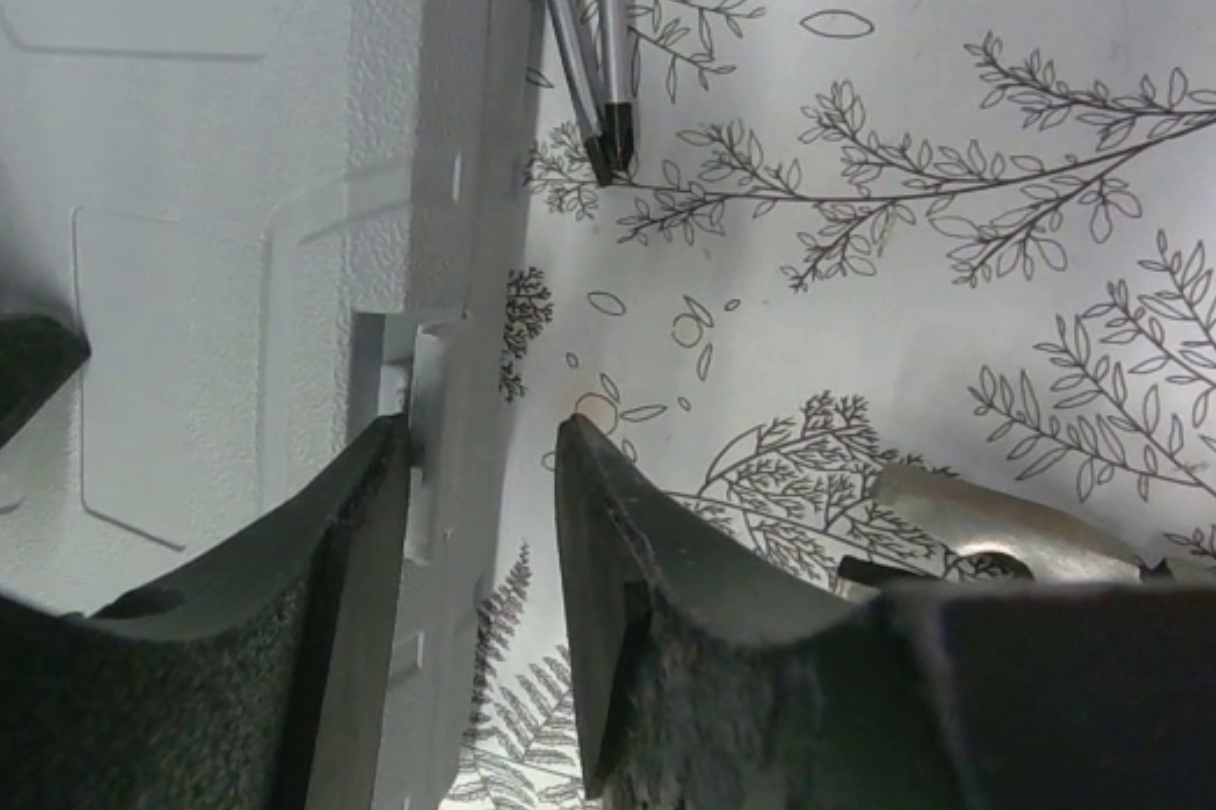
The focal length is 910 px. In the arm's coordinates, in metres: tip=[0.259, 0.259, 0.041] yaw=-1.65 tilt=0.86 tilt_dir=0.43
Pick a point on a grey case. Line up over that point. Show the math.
Grey case: at (242, 45)
Spot straight below the gripper: (576, 393)
Error right in the picture ≈ -0.038 m
Error up in the picture ≈ 0.064 m
Picture right, in the arm's axes = (cos(yaw), sin(yaw)) = (cos(-1.65), sin(-1.65)) = (-0.079, -0.997)
Picture up, in the arm's axes = (-sin(yaw), cos(yaw)) = (0.997, -0.079)
Move = error right · picture right + error up · picture up = -0.038 · (-0.079, -0.997) + 0.064 · (0.997, -0.079) = (0.067, 0.033) m
Target = tip + move = (0.259, 0.259) + (0.067, 0.033) = (0.326, 0.292) m
Length of the move = √(0.067² + 0.033²) = 0.075 m
Lined up before moving (within 0.02 m)? 0.075 ≥ 0.02, so no
